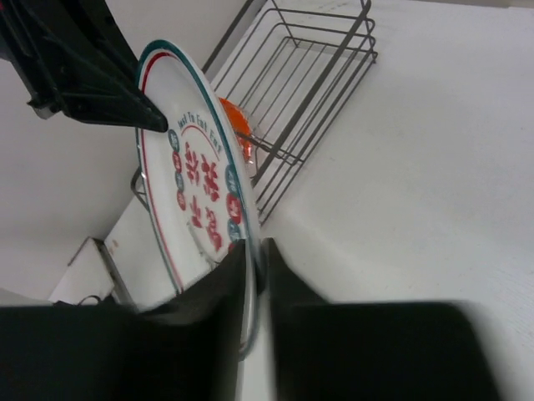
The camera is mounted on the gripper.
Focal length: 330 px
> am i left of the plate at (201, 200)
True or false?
False.
